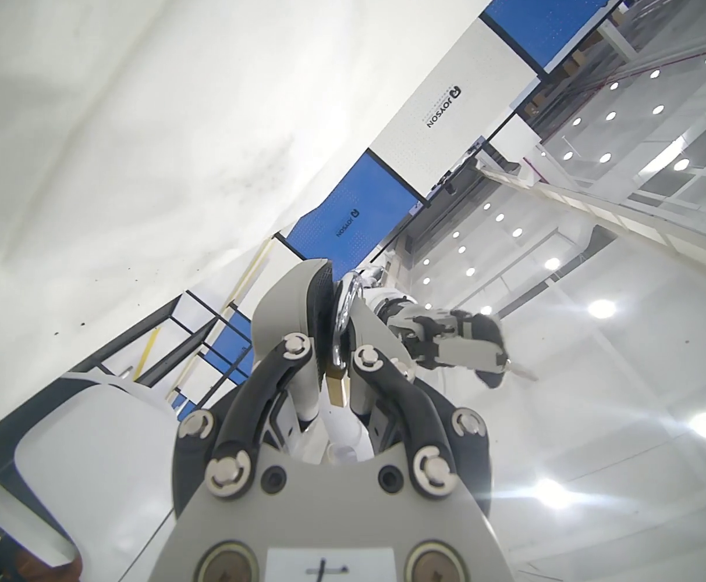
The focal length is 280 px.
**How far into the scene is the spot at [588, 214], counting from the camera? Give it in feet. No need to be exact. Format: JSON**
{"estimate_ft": 26}

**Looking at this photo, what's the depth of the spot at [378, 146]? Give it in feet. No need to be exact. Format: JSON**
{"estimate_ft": 10}

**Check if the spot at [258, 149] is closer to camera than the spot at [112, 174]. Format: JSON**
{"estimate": false}

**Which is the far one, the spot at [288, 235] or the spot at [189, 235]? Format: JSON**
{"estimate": "spot at [288, 235]"}

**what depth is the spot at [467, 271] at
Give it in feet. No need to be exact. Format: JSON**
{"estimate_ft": 33}

